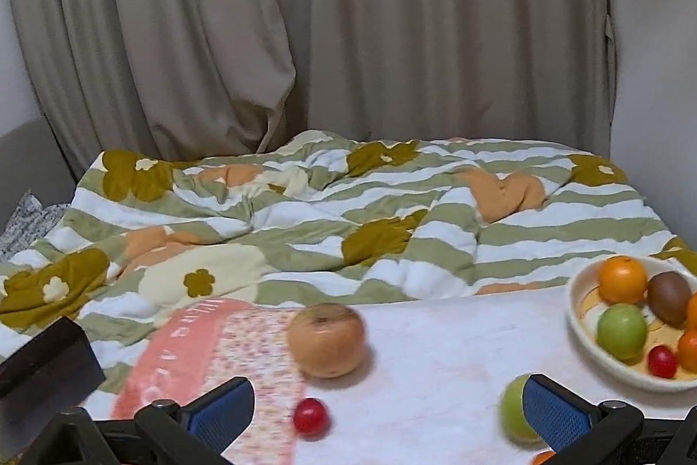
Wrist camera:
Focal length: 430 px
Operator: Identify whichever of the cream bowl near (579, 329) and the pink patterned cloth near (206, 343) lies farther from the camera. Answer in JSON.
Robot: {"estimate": "pink patterned cloth"}
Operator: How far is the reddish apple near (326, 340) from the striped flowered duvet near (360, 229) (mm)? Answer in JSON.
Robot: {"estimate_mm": 572}
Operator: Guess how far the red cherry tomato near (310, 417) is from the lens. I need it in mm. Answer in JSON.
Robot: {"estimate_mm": 329}
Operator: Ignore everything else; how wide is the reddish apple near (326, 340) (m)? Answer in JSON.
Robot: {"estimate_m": 0.070}
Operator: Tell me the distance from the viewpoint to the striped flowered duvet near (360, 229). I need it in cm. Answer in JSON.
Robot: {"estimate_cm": 90.0}
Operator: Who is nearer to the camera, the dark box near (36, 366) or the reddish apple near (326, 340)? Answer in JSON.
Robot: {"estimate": "reddish apple"}
